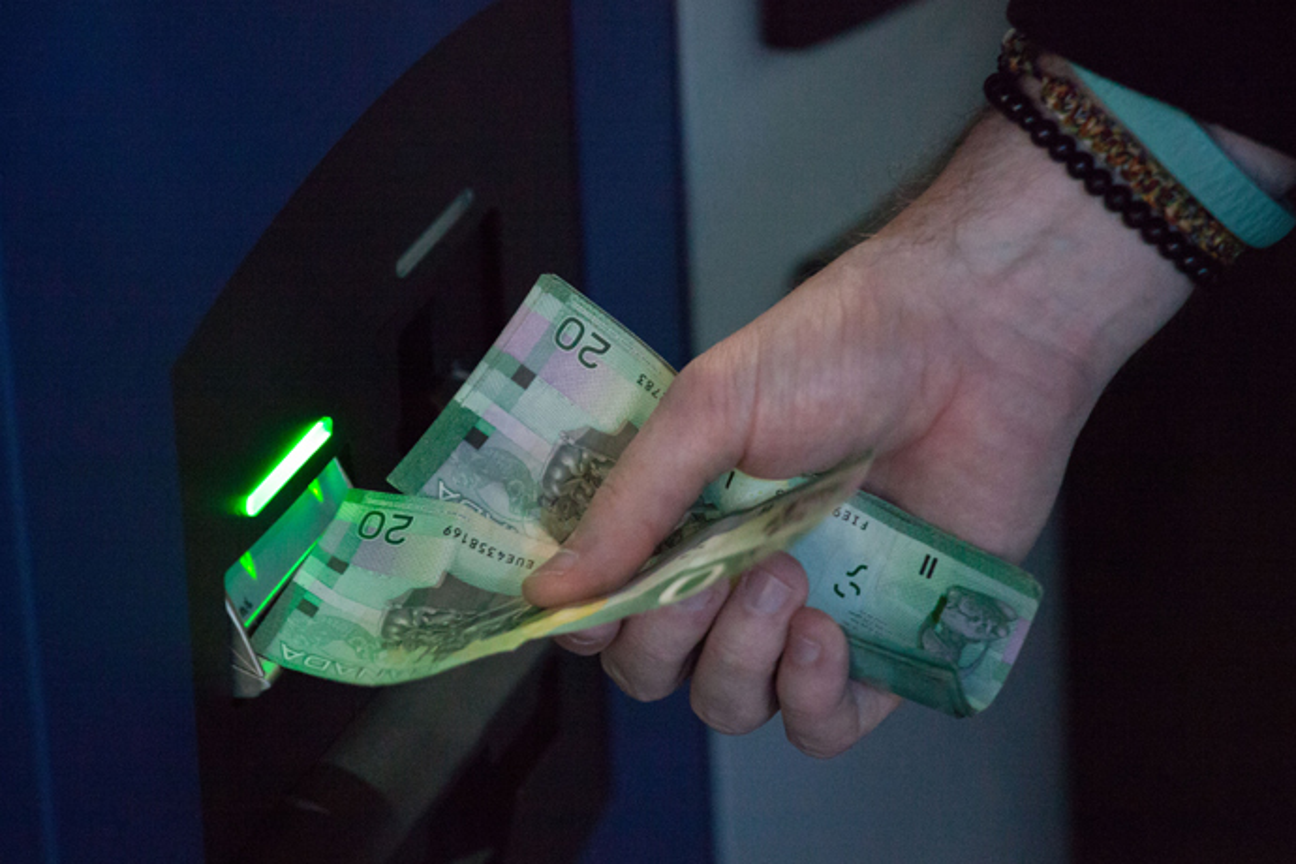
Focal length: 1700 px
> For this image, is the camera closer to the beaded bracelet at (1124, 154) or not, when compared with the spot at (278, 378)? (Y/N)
N.
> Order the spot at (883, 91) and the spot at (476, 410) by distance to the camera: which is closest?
The spot at (476, 410).
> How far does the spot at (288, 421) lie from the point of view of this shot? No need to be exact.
Approximately 340 mm.
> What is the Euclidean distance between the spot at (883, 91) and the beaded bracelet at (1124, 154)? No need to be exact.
Approximately 85 mm.
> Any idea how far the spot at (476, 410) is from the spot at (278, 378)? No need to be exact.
Approximately 64 mm.
